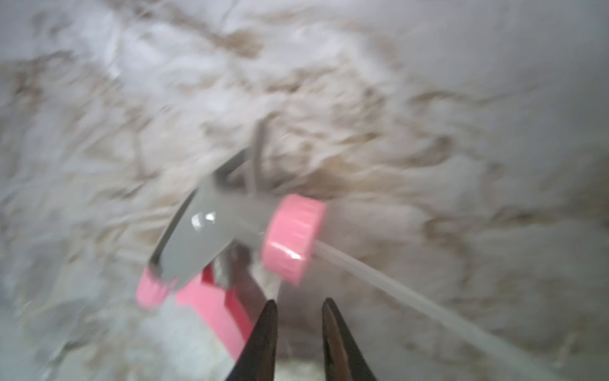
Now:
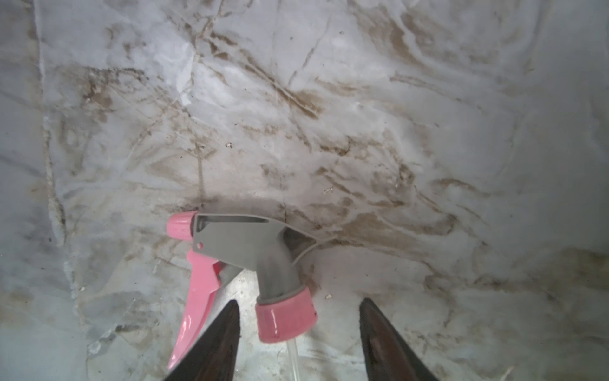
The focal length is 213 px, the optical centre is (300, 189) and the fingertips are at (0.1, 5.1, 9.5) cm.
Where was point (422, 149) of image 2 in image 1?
[387, 64]
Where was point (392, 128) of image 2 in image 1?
[346, 48]
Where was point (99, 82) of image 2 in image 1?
[28, 74]
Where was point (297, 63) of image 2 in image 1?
[226, 3]
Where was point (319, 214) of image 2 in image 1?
[275, 169]
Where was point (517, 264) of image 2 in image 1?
[549, 185]
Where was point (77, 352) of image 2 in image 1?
out of view
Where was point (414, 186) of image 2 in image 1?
[387, 111]
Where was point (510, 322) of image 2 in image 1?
[556, 267]
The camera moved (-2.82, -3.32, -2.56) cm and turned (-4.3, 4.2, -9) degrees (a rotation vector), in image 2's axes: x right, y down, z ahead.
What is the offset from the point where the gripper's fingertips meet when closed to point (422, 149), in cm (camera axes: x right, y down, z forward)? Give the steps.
Same point in image 1: (387, 64)
Lens distortion: small
Without the rotation = (387, 64) rotated by (4.3, -4.2, 9) degrees = (393, 60)
Shift in y = 60 - 149 = -89 px
Pixels from centre = 60 - 189 = -129 px
Depth = (focal length * move down - pixels from centre * move ahead) / shift = (213 * (-3.32) - (-129) * (-2.56)) / (-89) = (-707.16 - 330.24) / (-89) = -1037.4 / (-89) = 11.7 cm
Right of the camera = (x - centre x) * depth / focal length = (422 - 300) * 11.7 / 213 = 6.7 cm
Down from the camera = (y - centre y) * depth / focal length = (149 - 189) * 11.7 / 213 = -2.2 cm
From the fingertips = (right, down, depth) - fingertips = (6.7, -2.2, 11.7) - (0.1, 5.1, 9.5) = (6.6, -7.3, 2.2) cm
Between the fingers? no
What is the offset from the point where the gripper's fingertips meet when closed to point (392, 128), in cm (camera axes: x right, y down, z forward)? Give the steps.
Same point in image 1: (346, 48)
Lens distortion: small
Without the rotation = (346, 48) rotated by (4.3, -4.2, 9) degrees = (355, 35)
Shift in y = 35 - 128 = -93 px
Pixels from centre = 35 - 189 = -154 px
Depth = (focal length * move down - pixels from centre * move ahead) / shift = (213 * (-3.32) - (-154) * (-2.56)) / (-93) = (-707.16 - 394.24) / (-93) = -1101.4 / (-93) = 11.8 cm
Right of the camera ~ 5.1 cm
Down from the camera ~ -3.1 cm
From the fingertips = (right, down, depth) - fingertips = (5.1, -3.1, 11.8) - (0.1, 5.1, 9.5) = (5.0, -8.2, 2.3) cm
Between the fingers? no
